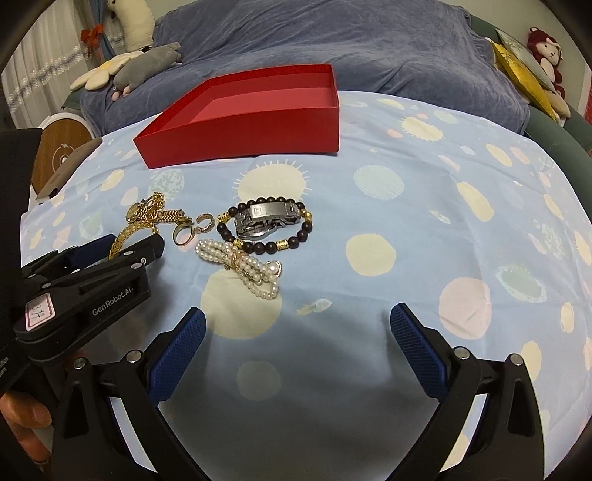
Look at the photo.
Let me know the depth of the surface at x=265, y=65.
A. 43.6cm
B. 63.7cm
B
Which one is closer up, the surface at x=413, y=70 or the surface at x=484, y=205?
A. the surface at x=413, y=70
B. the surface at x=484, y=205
B
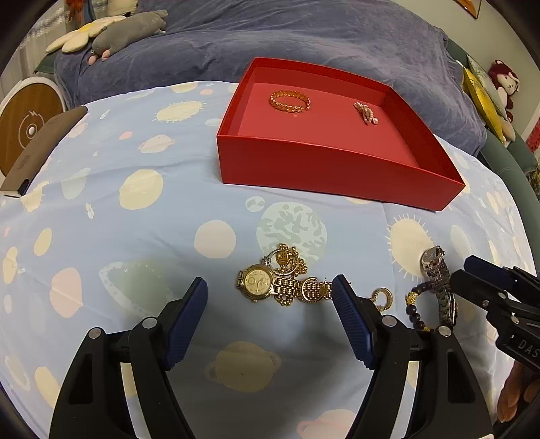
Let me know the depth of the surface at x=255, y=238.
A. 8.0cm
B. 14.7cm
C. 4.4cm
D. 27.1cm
B
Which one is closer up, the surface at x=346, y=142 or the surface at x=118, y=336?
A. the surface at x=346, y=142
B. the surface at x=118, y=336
B
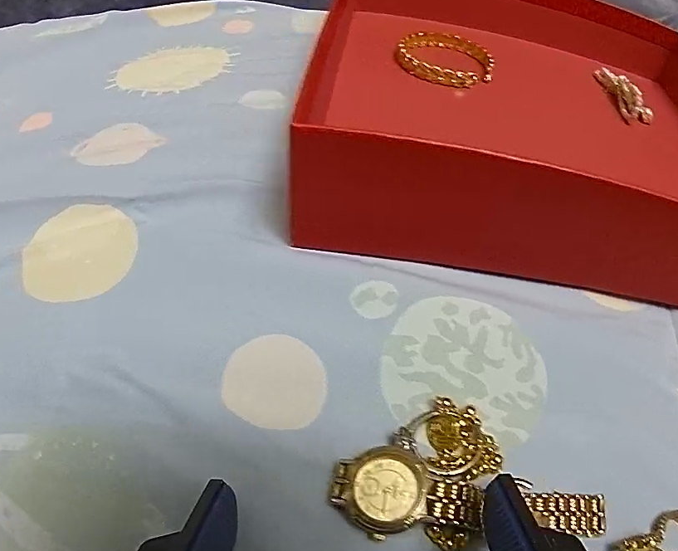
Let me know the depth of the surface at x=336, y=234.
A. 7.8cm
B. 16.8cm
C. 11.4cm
B
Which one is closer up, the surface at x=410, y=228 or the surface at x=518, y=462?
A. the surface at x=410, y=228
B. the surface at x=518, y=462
B
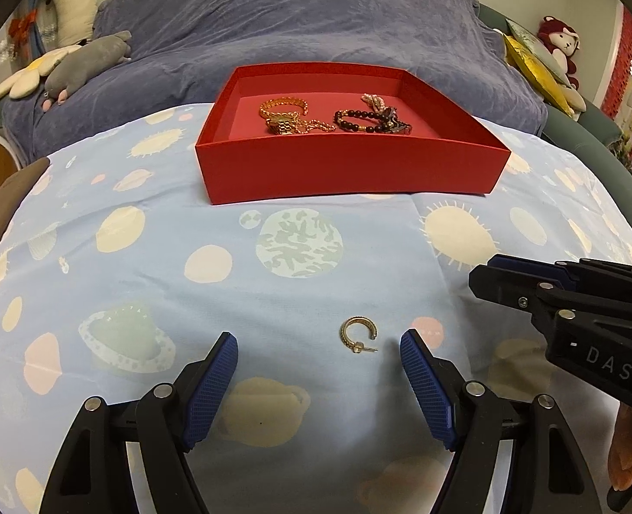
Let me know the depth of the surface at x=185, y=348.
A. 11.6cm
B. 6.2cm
A
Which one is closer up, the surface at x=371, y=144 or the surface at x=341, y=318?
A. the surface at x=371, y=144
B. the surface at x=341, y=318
B
